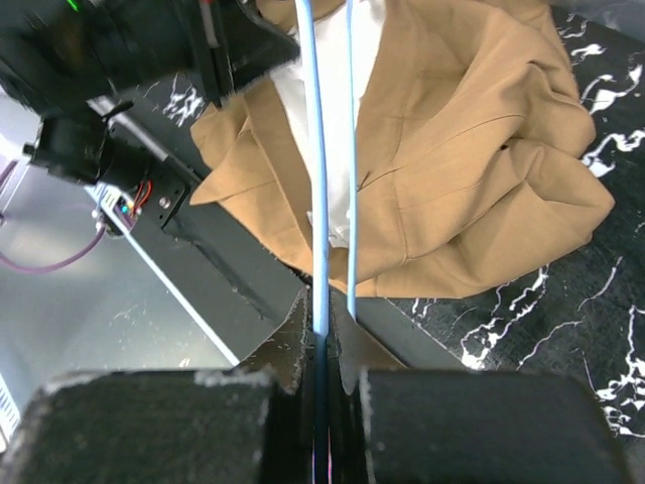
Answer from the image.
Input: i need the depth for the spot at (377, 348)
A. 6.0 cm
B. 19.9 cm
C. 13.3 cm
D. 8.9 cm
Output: D
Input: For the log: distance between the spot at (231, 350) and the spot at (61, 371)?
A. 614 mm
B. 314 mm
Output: B
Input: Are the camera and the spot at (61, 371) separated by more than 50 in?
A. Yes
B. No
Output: B
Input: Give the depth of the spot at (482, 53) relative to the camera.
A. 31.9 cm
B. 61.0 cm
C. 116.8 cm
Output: A
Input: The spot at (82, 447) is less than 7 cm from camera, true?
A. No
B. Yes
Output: B
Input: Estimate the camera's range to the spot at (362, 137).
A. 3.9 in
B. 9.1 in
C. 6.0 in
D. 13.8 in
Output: D
